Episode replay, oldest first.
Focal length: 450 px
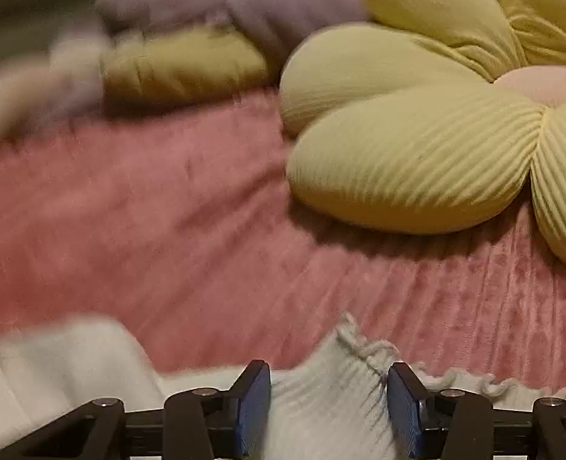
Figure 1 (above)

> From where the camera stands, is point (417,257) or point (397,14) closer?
Point (417,257).
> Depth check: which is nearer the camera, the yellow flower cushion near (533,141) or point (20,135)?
The yellow flower cushion near (533,141).
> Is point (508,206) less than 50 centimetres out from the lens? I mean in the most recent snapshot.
Yep.
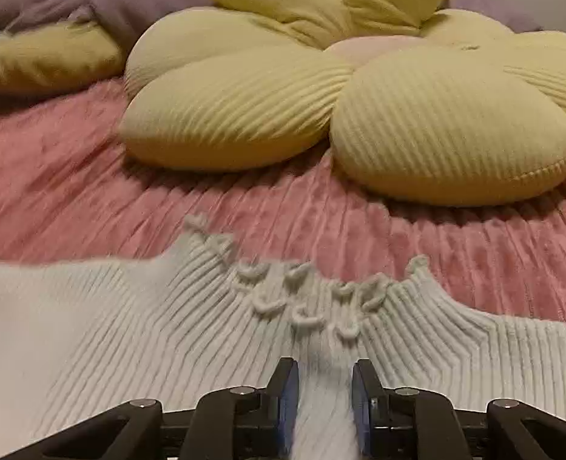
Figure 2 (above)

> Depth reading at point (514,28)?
78.3 centimetres.
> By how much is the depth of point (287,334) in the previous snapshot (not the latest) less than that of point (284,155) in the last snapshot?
7.8 centimetres.
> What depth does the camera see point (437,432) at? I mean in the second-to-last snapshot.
8.6 centimetres.
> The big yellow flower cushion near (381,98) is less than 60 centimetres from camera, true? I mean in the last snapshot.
Yep.
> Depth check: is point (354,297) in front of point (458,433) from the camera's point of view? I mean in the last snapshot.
Nope.
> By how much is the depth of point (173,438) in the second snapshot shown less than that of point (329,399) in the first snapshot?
4.9 centimetres.
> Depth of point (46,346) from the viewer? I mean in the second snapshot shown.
14.5 centimetres.
